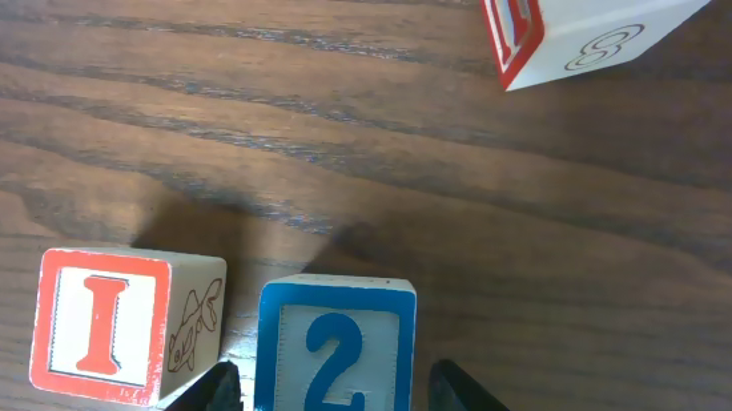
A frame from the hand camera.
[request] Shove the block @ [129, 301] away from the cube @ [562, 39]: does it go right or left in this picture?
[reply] Left
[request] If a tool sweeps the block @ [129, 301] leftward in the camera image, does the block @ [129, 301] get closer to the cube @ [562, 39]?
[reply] No
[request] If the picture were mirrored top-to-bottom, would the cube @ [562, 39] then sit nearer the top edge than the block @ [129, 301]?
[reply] No
